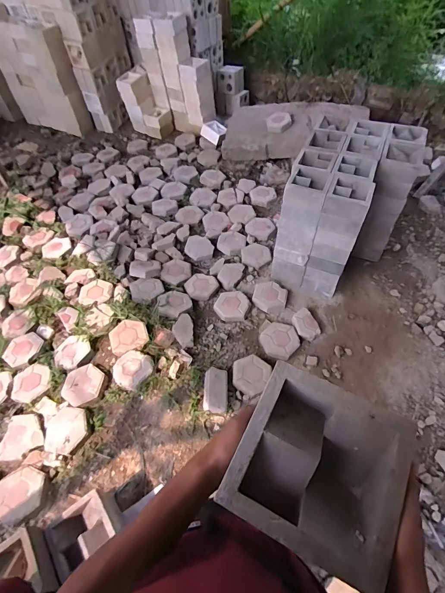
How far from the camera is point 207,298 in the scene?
2.016m

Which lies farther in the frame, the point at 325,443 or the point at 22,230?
the point at 22,230

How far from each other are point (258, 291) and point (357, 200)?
761 millimetres

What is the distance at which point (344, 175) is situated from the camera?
162.3 cm

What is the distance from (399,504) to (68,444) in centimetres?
144.1

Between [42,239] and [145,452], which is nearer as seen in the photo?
[145,452]

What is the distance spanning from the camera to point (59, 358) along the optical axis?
169.5 centimetres

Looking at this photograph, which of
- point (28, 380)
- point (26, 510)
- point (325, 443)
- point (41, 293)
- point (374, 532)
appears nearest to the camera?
point (374, 532)

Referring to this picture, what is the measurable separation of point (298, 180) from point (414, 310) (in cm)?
105.5

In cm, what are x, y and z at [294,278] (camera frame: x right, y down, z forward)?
(44.9, -11.4, 200.2)

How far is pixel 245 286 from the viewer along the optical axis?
2.073 m

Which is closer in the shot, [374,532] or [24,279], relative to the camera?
[374,532]

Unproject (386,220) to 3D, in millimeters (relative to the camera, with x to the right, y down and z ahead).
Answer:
(957, -444, 1879)

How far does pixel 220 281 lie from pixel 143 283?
0.494 metres

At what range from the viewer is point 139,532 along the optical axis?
0.385 metres

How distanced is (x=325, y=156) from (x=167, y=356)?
136.9cm

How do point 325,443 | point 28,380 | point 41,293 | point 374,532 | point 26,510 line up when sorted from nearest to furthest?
point 374,532 < point 325,443 < point 26,510 < point 28,380 < point 41,293

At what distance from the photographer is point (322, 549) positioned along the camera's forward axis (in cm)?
36.0

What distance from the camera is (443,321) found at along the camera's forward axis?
1853 millimetres

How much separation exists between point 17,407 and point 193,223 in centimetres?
162.3

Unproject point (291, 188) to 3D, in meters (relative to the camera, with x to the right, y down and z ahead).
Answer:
(0.340, -0.531, 1.583)

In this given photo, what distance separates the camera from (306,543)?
362 millimetres

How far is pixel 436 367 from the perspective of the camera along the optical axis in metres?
1.702
